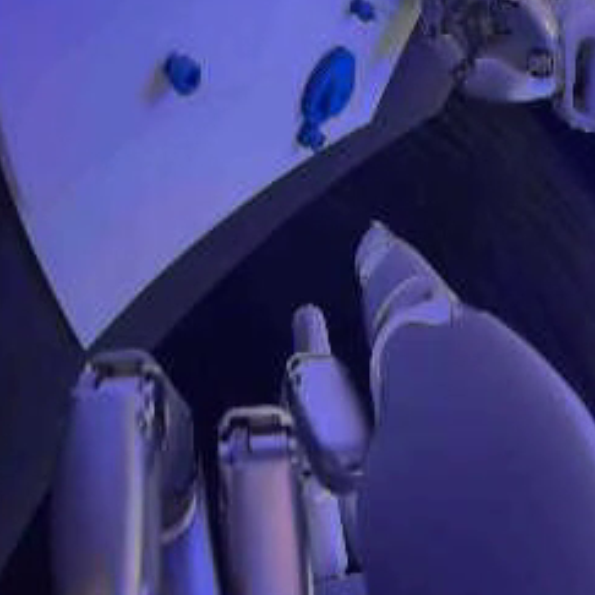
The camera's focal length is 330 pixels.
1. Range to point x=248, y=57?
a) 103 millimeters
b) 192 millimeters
b)
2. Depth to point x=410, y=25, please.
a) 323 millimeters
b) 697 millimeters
a)
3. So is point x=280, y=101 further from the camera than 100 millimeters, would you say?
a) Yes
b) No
a)
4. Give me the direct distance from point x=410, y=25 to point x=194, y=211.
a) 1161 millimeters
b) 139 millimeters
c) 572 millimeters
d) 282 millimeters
d)
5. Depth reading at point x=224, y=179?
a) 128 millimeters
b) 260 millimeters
b)
